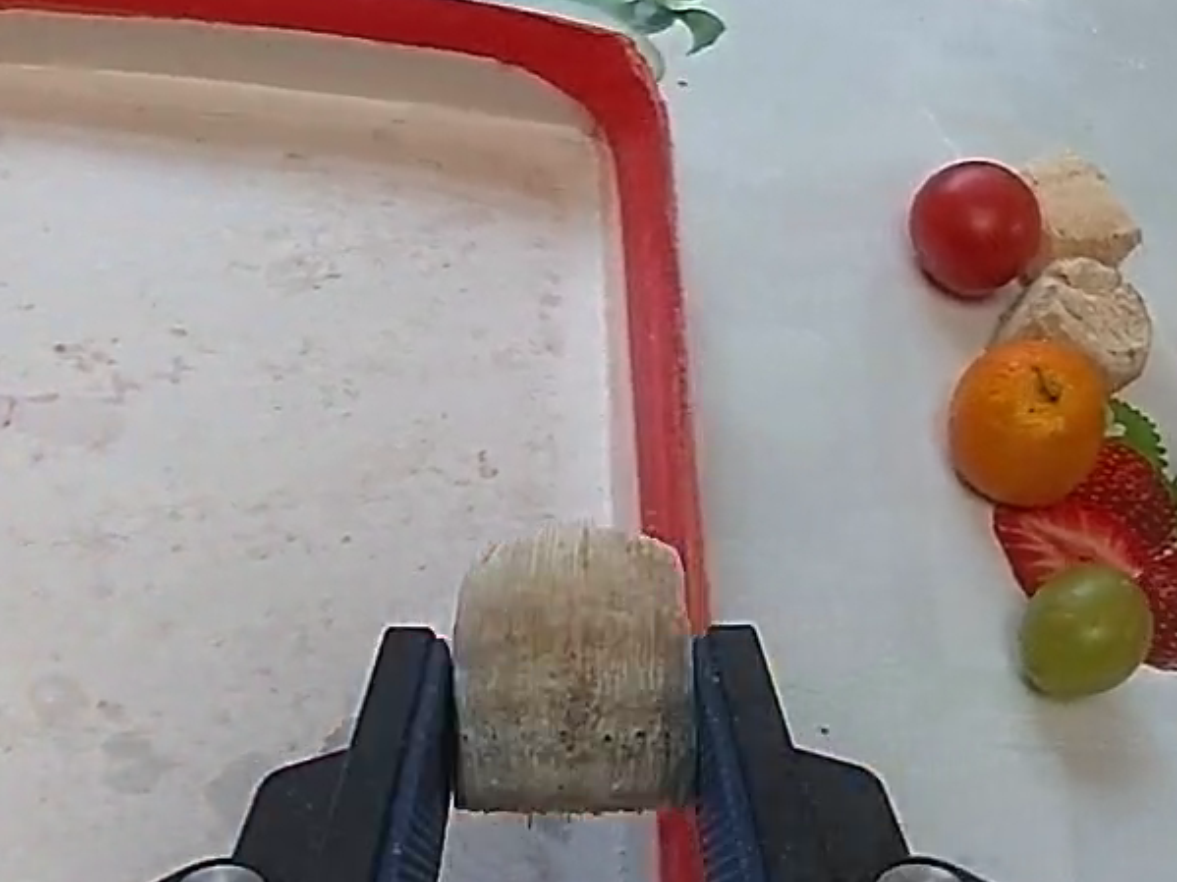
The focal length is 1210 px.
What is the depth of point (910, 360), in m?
0.27
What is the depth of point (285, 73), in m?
0.28
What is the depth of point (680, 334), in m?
0.22
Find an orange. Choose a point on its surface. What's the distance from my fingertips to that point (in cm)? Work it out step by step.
Where the fingertips would meet: pixel (561, 667), depth ≈ 13.1 cm
Orange: pixel (1034, 397), depth ≈ 23.5 cm
Forward = object depth − fingertip depth = 23.5 − 13.1 = 10.4 cm
Right of the fingertips ≈ 9.7 cm
Down from the fingertips ≈ -2.5 cm
Total distance = √(forward² + right² + down²) = √(10.4² + 9.7² + (-2.5)²) = 14.4 cm
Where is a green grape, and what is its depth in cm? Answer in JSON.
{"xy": [1089, 619], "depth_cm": 21.1}
